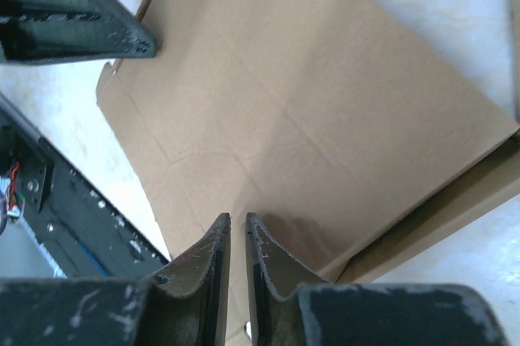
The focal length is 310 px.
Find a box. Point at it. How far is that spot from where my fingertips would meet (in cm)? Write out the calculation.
Where the fingertips would meet: at (238, 218), depth ≈ 14.9 cm
Box: at (297, 117), depth ≈ 14.5 cm
Forward = object depth − fingertip depth = 14.5 − 14.9 = -0.4 cm
Right of the fingertips ≈ 2.7 cm
Down from the fingertips ≈ -4.7 cm
Distance = √(forward² + right² + down²) = √((-0.4)² + 2.7² + (-4.7)²) = 5.4 cm
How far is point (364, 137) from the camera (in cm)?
12.7
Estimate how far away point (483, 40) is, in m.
0.13
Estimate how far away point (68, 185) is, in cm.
33.8
